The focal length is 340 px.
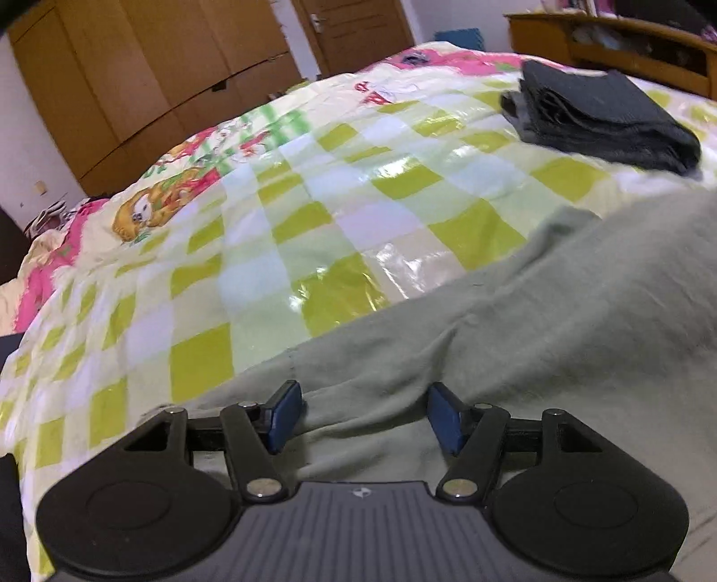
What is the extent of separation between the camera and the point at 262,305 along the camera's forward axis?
0.234 m

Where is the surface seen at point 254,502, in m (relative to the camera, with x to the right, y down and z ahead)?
(-0.021, 0.038, 0.056)

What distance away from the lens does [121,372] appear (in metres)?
0.236

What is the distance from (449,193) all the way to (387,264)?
0.102 meters

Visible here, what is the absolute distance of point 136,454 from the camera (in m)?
0.060

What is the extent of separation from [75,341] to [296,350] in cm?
36.1

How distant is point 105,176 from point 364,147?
221.1 centimetres

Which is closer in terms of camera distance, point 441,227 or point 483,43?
point 441,227

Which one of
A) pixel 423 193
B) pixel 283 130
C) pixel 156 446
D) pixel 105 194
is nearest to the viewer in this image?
pixel 156 446

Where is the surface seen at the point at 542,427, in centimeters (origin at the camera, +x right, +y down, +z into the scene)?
(5.1, 3.2, 7.9)

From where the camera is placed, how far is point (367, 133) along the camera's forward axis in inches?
17.03

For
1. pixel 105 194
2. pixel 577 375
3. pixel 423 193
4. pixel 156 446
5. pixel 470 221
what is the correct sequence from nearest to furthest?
pixel 156 446
pixel 577 375
pixel 470 221
pixel 423 193
pixel 105 194

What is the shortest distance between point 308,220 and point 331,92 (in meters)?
0.636

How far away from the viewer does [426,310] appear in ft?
0.593

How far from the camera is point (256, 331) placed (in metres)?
0.217

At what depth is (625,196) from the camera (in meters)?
0.188

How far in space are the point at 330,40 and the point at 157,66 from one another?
139.9 centimetres

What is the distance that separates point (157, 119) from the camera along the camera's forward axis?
5.129 feet

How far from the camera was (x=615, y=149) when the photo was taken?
9.14 inches

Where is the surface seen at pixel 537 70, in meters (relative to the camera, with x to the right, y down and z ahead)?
(0.211, -0.288, 0.279)

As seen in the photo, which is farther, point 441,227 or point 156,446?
point 441,227

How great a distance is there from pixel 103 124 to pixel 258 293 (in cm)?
228.1
